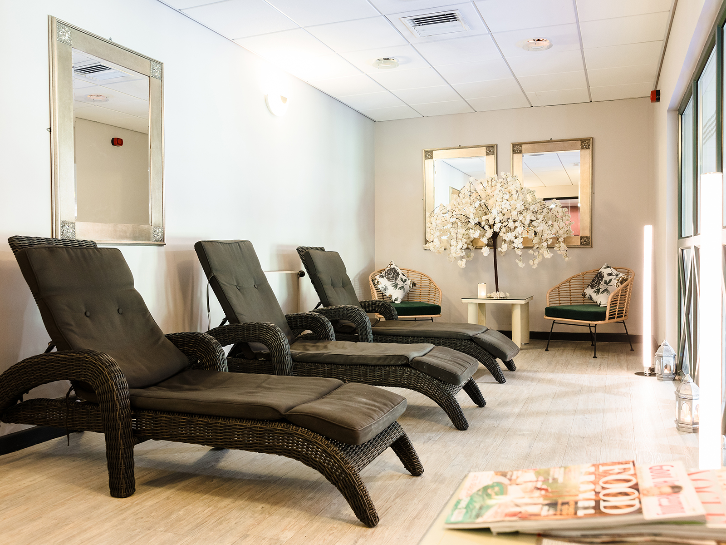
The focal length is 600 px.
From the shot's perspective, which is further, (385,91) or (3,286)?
(385,91)

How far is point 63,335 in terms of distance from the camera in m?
2.72

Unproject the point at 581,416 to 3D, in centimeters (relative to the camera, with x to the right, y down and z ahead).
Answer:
(131, 86, 354)

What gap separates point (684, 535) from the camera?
2.67 ft

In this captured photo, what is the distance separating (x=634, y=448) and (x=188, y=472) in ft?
7.04

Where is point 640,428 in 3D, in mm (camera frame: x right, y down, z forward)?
(1533, 865, 3264)

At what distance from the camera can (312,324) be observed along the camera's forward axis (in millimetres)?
4181

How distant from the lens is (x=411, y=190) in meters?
7.41

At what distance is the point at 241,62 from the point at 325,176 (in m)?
1.68

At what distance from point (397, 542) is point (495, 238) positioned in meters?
4.82

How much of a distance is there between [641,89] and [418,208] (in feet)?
9.05

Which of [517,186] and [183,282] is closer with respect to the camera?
[183,282]

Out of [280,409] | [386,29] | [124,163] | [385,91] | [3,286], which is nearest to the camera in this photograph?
[280,409]

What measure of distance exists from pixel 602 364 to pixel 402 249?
294cm

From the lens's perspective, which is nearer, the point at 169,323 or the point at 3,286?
the point at 3,286

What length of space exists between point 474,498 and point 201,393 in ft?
5.91

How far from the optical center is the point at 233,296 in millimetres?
3930

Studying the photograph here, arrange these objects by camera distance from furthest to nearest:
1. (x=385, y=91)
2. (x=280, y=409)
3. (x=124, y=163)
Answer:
1. (x=385, y=91)
2. (x=124, y=163)
3. (x=280, y=409)

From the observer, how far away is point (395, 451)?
260cm

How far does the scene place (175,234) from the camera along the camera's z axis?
13.6 ft

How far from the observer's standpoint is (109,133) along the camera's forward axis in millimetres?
3603

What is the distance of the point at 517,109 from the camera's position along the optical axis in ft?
22.6

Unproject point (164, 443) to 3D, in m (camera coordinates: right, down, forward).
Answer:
(-1.06, 0.91, 3.20)
